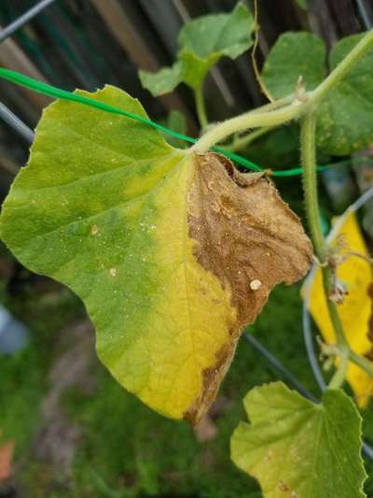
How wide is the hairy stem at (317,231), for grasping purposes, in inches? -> 0.2 inches.
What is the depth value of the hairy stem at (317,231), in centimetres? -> 40.3 centimetres.
